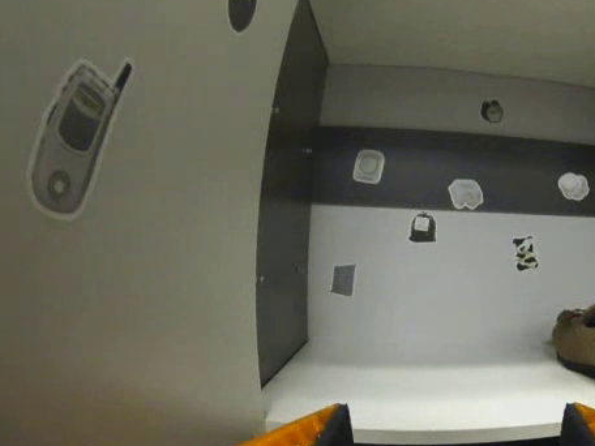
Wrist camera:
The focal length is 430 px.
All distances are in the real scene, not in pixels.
I want to know how far the spot at pixel (552, 185) is from the spot at pixel (569, 359).
Answer: Around 28.2 centimetres, point to point.
Estimate the camera's range to the spot at pixel (462, 351).
Answer: The depth is 51.0 centimetres.
I need to know if the spot at pixel (382, 155) is closer than 40 centimetres to the camera. (yes/no)
Answer: no
Please report the distance between the lens and the spot at pixel (591, 164).
Answer: About 48.2 centimetres.
